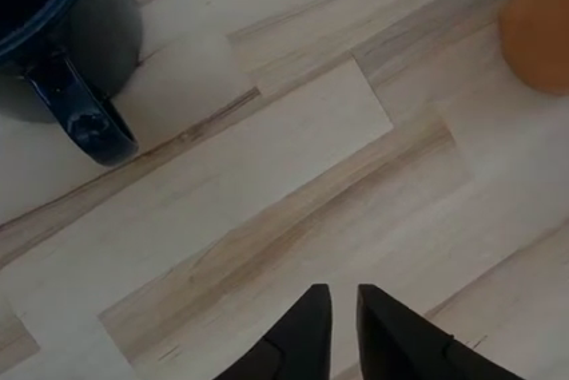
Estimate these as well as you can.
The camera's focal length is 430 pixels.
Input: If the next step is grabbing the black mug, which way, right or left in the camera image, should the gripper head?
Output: Left.
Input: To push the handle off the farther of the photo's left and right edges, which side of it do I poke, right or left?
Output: Left.
